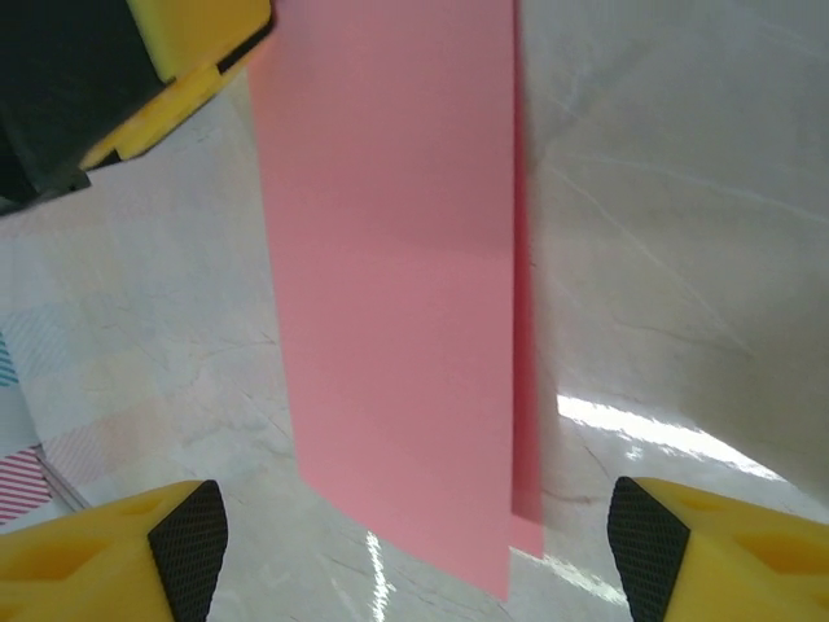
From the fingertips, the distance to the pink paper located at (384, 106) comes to 0.10 m.
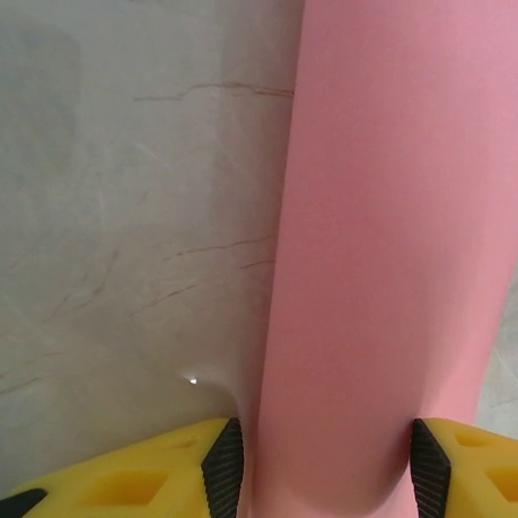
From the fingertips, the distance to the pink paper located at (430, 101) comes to 0.07 m.
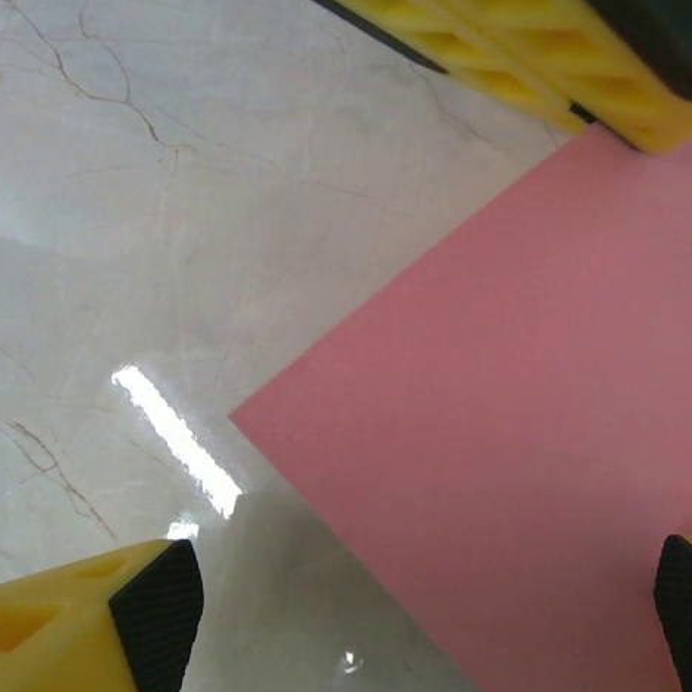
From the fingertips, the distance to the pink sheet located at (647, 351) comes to 0.05 m.
